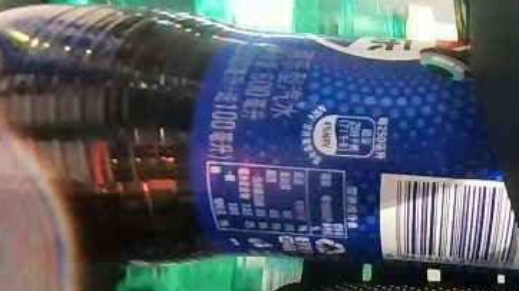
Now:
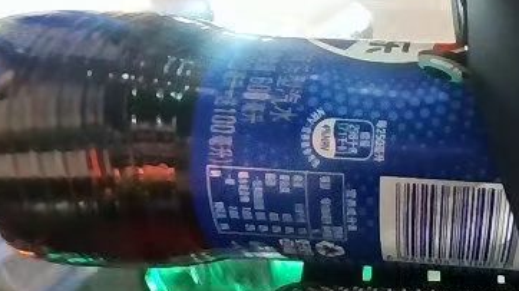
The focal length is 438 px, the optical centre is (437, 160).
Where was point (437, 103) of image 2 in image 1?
moved
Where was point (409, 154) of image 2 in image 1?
moved
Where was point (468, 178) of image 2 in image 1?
moved
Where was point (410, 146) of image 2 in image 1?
moved
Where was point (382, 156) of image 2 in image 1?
moved
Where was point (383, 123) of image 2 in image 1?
moved
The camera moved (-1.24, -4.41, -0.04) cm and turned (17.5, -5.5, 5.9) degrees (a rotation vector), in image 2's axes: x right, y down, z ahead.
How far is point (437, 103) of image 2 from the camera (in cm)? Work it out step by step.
Match in image 1: it moved, so can't triangulate
Depth ≈ 7.7 cm
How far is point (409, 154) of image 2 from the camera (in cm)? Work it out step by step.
Match in image 1: it moved, so can't triangulate
Depth ≈ 7.4 cm
